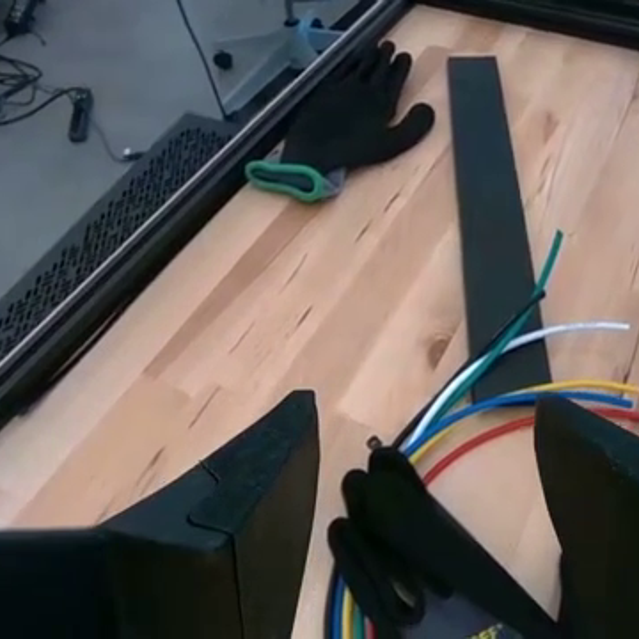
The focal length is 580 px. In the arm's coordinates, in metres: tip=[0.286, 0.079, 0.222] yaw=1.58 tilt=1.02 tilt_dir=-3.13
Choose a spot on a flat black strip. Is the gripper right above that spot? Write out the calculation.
Flat black strip: pixel (494, 197)
Spot straight below the gripper: below the picture
Gap right in the picture ≈ 0.079 m
Gap up in the picture ≈ 0.324 m
Picture right, in the arm's axes = (cos(yaw), sin(yaw)) = (cos(1.58), sin(1.58)) = (-0.009, 1.000)
Picture up, in the arm's axes = (-sin(yaw), cos(yaw)) = (-1.000, -0.009)
Move = gap right × picture right + gap up × picture up = 0.079 × (-0.009, 1.000) + 0.324 × (-1.000, -0.009) = (-0.325, 0.076) m
Goal = tip + move = (0.286, 0.079) + (-0.325, 0.076) = (-0.039, 0.155) m
Length of the move = √((-0.325)² + 0.076²) = 0.334 m
Lined up (within 0.02 m)? 0.334 ≥ 0.02, so no
